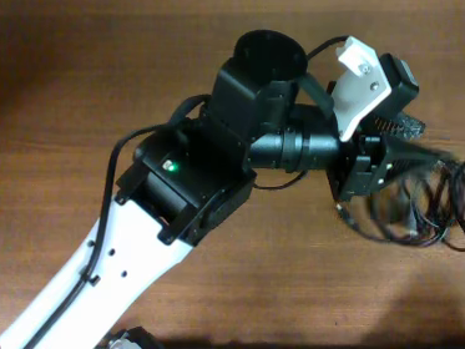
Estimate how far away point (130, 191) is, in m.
0.423
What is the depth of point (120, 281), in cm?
40.5
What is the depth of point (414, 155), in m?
0.513
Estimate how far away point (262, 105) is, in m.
0.425
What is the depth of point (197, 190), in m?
0.420
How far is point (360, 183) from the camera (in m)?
0.507
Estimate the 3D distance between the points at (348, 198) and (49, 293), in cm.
24.9
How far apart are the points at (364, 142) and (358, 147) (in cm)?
1.4
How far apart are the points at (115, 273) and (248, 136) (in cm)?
13.8
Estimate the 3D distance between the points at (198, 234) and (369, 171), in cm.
15.6
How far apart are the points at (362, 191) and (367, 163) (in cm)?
5.1
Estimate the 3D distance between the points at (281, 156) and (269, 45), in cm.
10.1
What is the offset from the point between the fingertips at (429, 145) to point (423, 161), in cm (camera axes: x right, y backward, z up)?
-1.0, 1.8, -1.4
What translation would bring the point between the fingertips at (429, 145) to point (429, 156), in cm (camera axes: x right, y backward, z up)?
-0.6, 2.5, -0.9
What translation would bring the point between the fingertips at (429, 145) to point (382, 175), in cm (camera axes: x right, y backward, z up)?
-4.9, 2.1, -2.7
